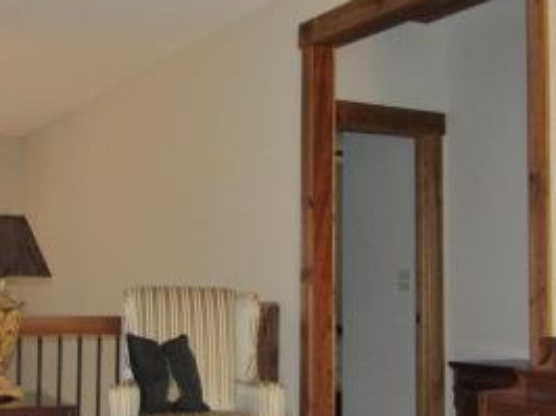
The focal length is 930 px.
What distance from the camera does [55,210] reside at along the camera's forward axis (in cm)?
819

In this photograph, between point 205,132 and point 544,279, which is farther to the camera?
point 205,132

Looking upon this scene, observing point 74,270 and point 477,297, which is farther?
point 74,270

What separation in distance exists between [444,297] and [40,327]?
7.79 feet

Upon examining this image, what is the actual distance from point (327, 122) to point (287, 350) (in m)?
1.17

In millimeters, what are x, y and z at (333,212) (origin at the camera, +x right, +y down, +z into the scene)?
(270, 21, 4614)

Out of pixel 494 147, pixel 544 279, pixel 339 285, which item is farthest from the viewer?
pixel 339 285

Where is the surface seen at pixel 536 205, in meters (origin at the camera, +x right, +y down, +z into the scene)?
(0.89, -0.01, 3.30)

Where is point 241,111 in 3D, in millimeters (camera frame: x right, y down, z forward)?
(-212, -547, 5292)

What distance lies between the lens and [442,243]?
217 inches

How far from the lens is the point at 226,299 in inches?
171

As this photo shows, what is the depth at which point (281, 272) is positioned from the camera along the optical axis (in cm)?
483

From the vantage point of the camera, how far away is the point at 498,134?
17.3ft

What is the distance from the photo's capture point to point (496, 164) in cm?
529

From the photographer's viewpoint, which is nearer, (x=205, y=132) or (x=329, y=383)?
(x=329, y=383)

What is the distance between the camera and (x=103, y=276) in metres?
7.13

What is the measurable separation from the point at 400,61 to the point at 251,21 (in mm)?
878

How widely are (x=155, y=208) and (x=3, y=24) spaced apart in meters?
1.59

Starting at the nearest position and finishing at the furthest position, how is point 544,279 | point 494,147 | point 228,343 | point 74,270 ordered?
1. point 544,279
2. point 228,343
3. point 494,147
4. point 74,270

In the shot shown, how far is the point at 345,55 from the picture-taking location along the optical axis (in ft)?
16.8

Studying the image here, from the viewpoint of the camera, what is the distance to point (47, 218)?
330 inches

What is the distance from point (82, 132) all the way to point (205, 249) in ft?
8.34

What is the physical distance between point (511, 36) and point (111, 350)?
3.33 metres
